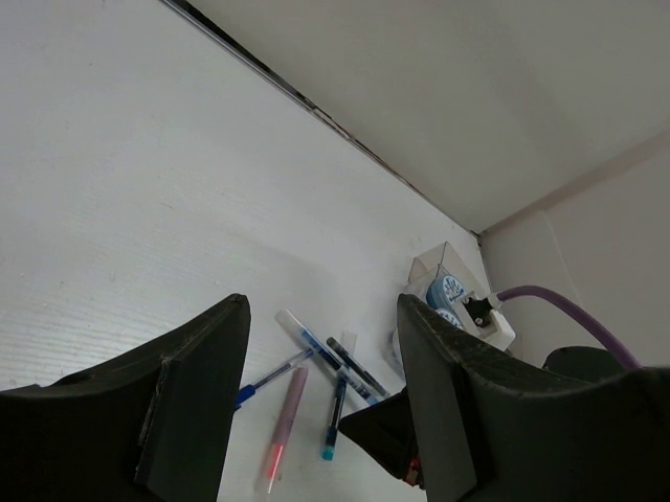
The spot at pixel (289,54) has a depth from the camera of 58 centimeters.
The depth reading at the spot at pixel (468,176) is 83 centimeters.
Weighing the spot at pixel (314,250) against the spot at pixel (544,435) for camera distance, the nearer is the spot at pixel (544,435).
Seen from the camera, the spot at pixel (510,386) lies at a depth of 6 centimeters.
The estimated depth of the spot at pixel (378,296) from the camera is 55 centimeters.
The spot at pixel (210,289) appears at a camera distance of 36 centimeters.
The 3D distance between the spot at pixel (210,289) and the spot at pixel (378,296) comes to 25 centimeters.
